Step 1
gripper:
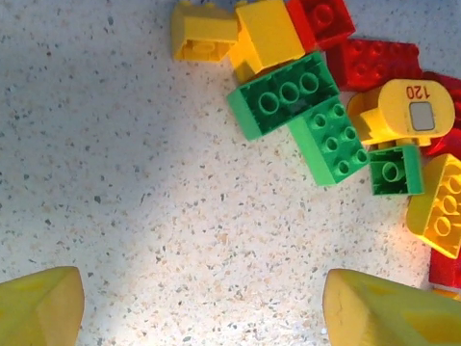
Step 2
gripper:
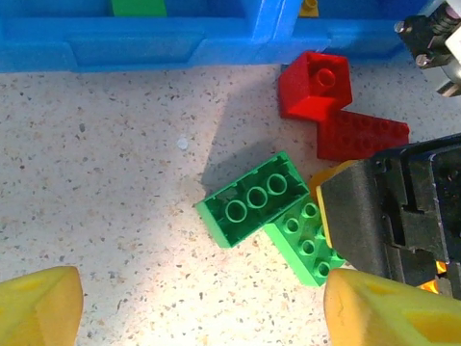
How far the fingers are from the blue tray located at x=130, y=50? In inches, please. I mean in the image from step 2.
5.8 in from the fingertips.
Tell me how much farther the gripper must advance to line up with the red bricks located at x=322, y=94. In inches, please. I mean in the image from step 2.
It's 6.4 in.
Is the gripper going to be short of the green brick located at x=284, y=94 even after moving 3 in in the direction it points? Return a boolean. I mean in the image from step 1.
True
